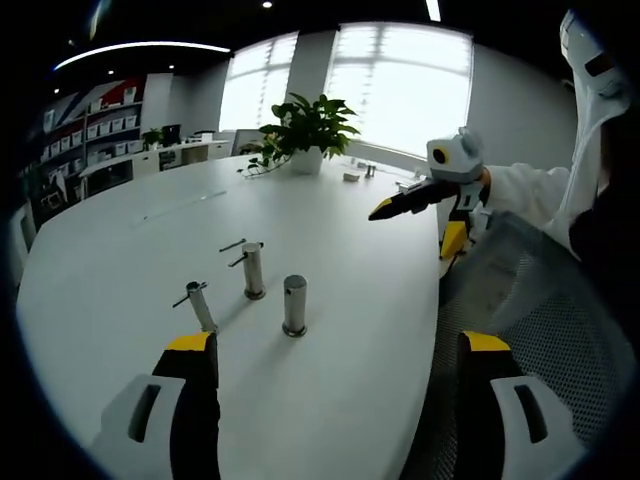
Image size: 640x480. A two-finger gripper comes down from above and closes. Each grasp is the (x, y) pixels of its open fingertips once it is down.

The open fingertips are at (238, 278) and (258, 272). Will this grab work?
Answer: No

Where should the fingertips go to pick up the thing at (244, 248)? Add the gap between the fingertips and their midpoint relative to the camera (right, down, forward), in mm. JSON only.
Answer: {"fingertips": [[238, 267], [266, 275]], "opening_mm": 36, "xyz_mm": [-90, 30, 220]}

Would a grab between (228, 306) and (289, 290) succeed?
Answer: No

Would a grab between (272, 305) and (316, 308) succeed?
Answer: Yes

